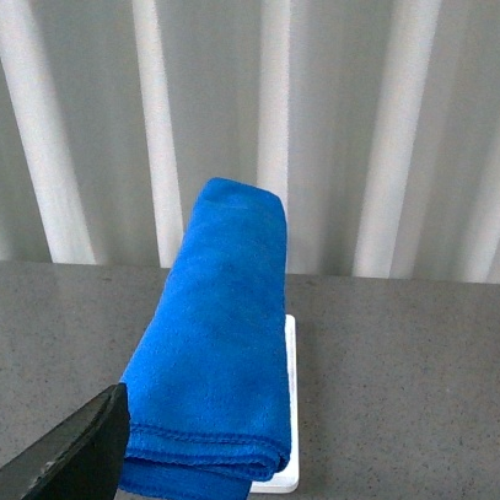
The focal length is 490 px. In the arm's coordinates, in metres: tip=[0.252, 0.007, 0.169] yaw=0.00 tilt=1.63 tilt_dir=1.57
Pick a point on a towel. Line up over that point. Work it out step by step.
Towel: pixel (204, 377)
Where the gripper would land: below the picture
Offset right in the picture ≈ -0.050 m
Offset up in the picture ≈ 0.157 m
Picture right, in the arm's axes = (cos(yaw), sin(yaw)) = (cos(0.00), sin(0.00)) = (1.000, 0.000)
Picture up, in the arm's axes = (-sin(yaw), cos(yaw)) = (0.000, 1.000)
Move = offset right × picture right + offset up × picture up = -0.050 × (1.000, 0.000) + 0.157 × (0.000, 1.000) = (-0.050, 0.157) m
New position = tip + move = (0.252, 0.007) + (-0.050, 0.157) = (0.202, 0.164) m
Distance to move = √((-0.050)² + 0.157²) = 0.165 m
Lined up before moving (within 0.02 m)? 0.165 ≥ 0.02, so no
